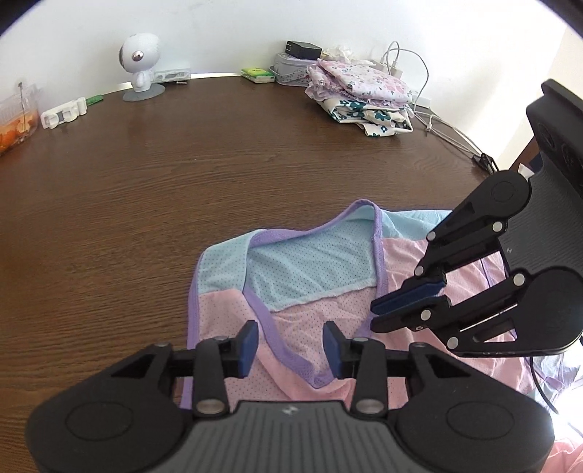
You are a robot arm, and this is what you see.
Does the camera see the spot at pixel [226, 144] at a greater distance than the brown table near [146, 204]? (yes/no) -> yes
Camera distance of the spot at pixel [160, 126]? I need it in centimetres. -> approximately 31.8 centimeters
For the log: distance between the brown table near [146, 204] and the spot at pixel [160, 126]? I need it in centimetres. -> approximately 16.7 centimeters
closest to cam between the spot at pixel [237, 203] and the spot at pixel [407, 90]? -> the spot at pixel [237, 203]
By how much does the camera's distance to the spot at pixel [464, 293] exceed its distance to the spot at pixel [287, 366]? I need it in centimetres. -> approximately 6.9 centimeters
